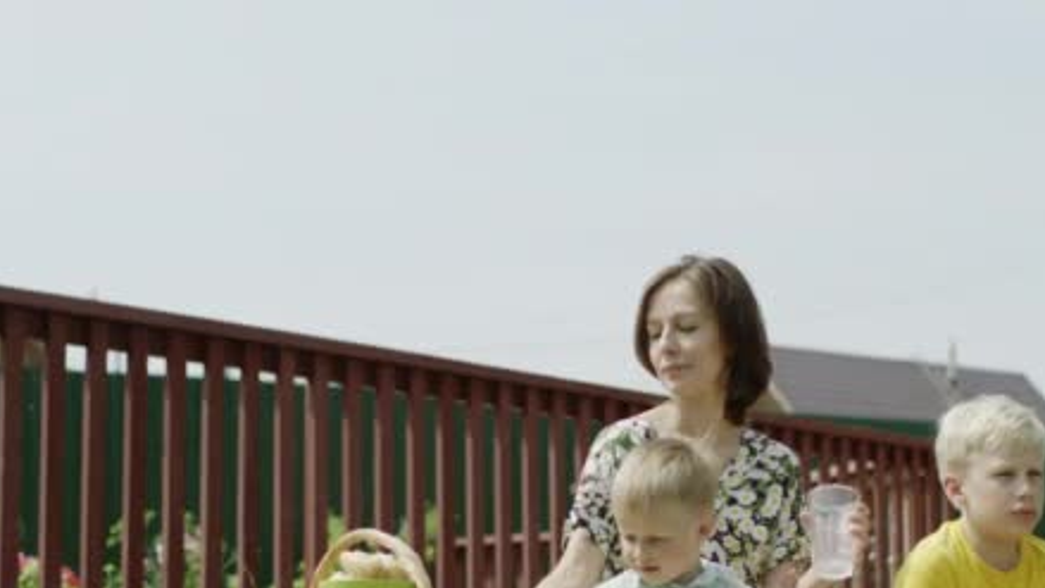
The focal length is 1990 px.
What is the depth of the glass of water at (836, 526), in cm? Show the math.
Edges: (833, 483), (833, 581)
Real size ≈ 22.5 cm
Size in the image = 581 − 483 = 98 px
Distance from the camera = focal length × real size ÷ size in the image = 1990 × 22.5 ÷ 98 = 456.9 cm
